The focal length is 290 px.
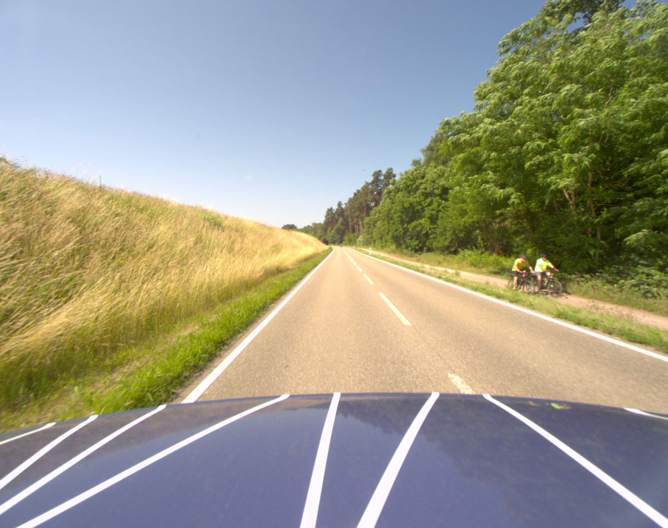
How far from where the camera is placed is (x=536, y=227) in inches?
787

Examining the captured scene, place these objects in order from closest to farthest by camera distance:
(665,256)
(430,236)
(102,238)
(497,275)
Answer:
(102,238) < (665,256) < (497,275) < (430,236)

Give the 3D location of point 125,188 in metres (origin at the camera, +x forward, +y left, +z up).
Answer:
(14.82, 10.64, 3.88)

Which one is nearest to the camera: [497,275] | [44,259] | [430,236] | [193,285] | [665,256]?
[44,259]

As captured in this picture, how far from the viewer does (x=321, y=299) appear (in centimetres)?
926

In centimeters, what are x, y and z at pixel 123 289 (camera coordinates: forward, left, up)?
(609, 433, -51)

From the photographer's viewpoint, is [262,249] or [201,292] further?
[262,249]

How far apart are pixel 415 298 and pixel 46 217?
10.7 metres

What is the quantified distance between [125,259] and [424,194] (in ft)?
114

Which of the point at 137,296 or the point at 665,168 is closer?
the point at 137,296

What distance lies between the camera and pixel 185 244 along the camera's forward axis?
11.3m

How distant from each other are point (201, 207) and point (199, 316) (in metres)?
19.6

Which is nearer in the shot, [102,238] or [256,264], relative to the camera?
[102,238]

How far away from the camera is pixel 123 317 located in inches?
226

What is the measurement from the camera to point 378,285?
11.9 m

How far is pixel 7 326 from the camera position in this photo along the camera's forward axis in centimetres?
428

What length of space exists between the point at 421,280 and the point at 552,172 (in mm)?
6486

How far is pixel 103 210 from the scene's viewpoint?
10377 millimetres

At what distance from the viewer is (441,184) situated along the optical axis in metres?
35.3

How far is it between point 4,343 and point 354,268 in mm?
18016

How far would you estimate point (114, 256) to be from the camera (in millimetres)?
7432

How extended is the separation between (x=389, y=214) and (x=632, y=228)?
3483cm

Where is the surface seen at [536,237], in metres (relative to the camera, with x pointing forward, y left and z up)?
(15.23, -10.73, 1.40)
